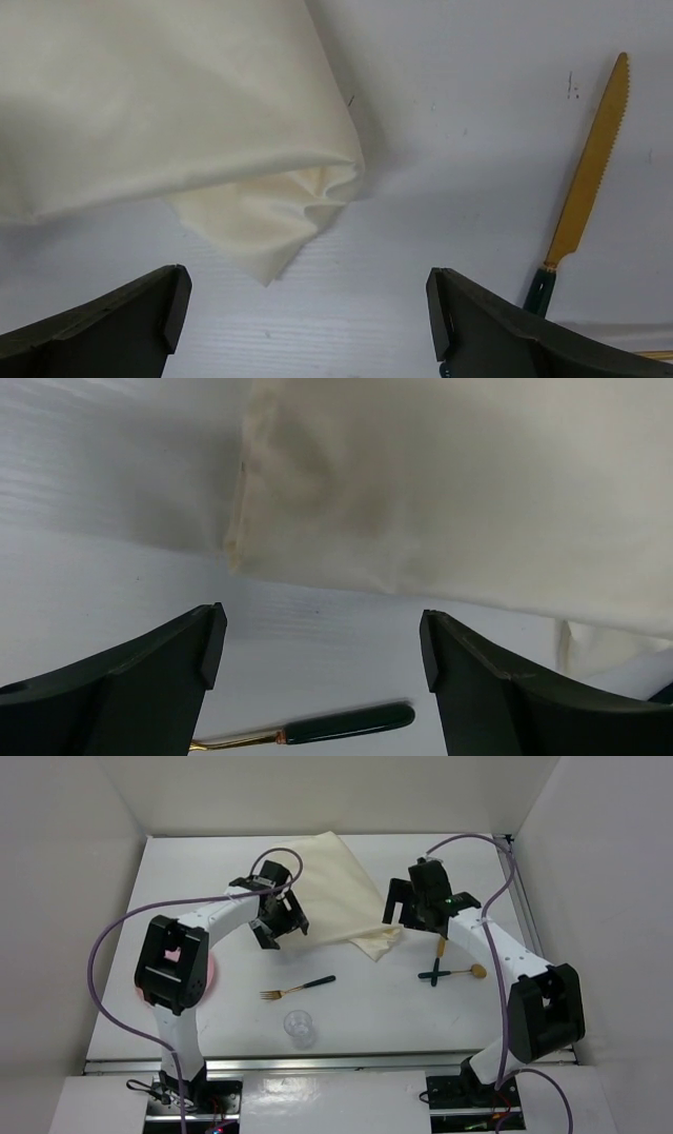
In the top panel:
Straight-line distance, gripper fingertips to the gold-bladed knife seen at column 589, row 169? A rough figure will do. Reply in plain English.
The gold-bladed knife seen at column 589, row 169 is 175 mm away.
